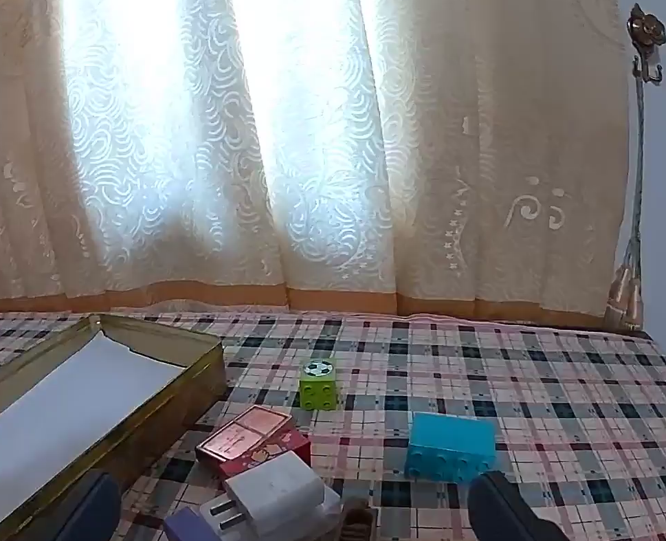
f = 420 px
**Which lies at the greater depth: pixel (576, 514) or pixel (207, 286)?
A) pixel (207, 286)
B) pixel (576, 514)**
A

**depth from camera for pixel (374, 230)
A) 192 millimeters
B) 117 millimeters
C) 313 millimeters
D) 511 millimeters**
D

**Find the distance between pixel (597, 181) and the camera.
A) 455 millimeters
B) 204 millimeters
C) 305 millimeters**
A

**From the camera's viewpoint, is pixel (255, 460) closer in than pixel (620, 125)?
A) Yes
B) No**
A

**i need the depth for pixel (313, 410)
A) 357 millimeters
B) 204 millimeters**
A

